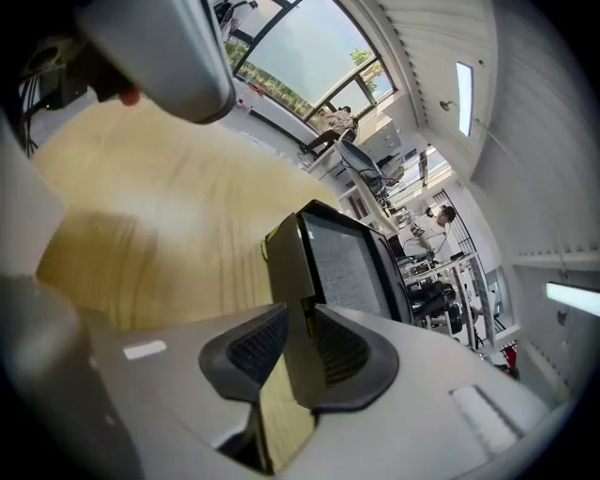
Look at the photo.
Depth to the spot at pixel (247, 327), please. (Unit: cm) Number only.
7.0
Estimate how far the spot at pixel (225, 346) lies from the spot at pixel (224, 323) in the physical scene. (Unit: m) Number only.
0.020
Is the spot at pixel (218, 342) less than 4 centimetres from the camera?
No.
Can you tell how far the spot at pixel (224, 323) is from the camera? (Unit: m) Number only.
0.069
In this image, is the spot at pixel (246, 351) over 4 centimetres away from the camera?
Yes.
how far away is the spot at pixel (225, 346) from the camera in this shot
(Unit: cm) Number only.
5.1
